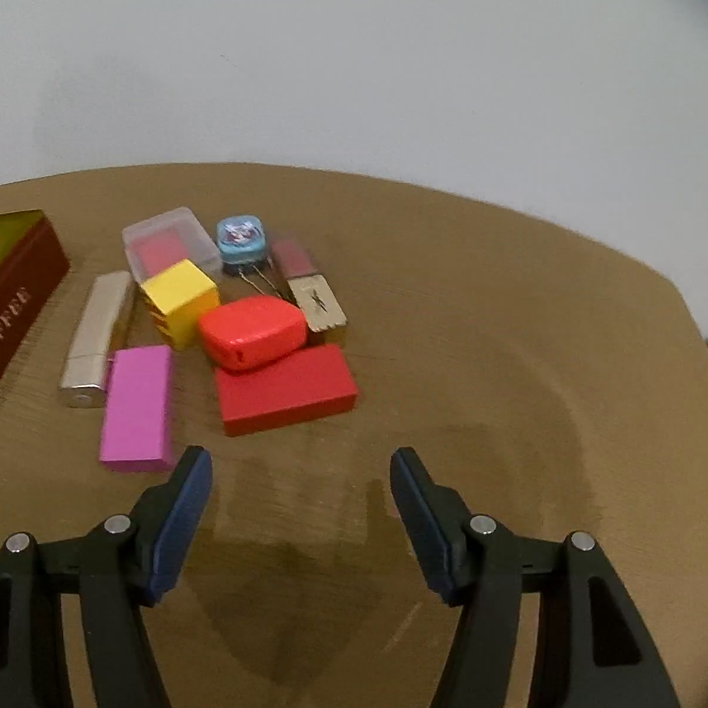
Input: In a copy of this image mirrored top-to-bottom, is the purple block at column 136, row 441 to the left or right of the red block at column 310, row 385? Answer in JSON.
Output: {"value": "left"}
Input: Which way does the red block at column 310, row 385 slide in the picture if it's pulled away from the purple block at column 136, row 441, left or right? Answer in JSON.
Output: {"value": "right"}
